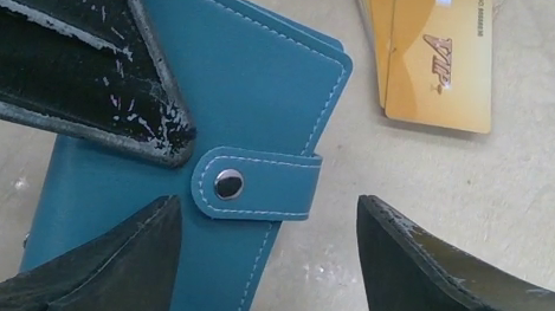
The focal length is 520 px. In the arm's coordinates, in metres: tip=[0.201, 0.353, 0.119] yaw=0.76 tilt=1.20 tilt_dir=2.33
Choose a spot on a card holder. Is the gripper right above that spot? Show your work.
Card holder: pixel (260, 70)
Going straight down, the gripper lands at: (265, 222)
Gap right in the image ~ -0.002 m
Gap up in the image ~ 0.040 m
Image right, in the arm's axes = (cos(yaw), sin(yaw)) = (cos(0.76), sin(0.76)) = (0.725, 0.689)
Image up, in the arm's axes = (-sin(yaw), cos(yaw)) = (-0.689, 0.725)
Move = gap right * image right + gap up * image up = -0.002 * (0.725, 0.689) + 0.040 * (-0.689, 0.725) = (-0.029, 0.028) m
Goal = tip + move = (0.201, 0.353) + (-0.029, 0.028) = (0.172, 0.381) m
Distance to move = sqrt((-0.029)**2 + 0.028**2) = 0.040 m
Lined up (within 0.02 m)? 0.040 >= 0.02, so no
